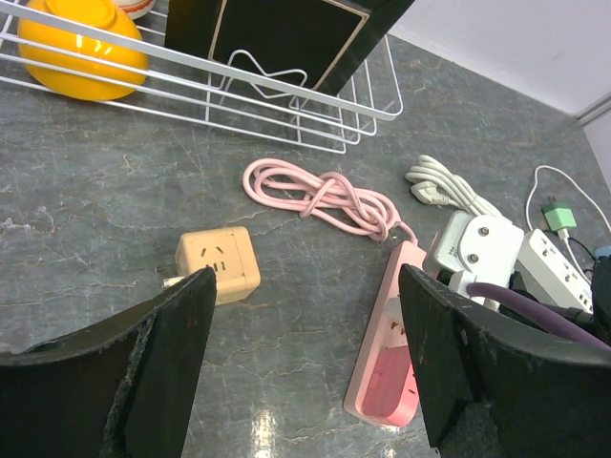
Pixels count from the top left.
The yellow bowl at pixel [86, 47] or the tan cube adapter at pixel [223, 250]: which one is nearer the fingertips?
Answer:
the tan cube adapter
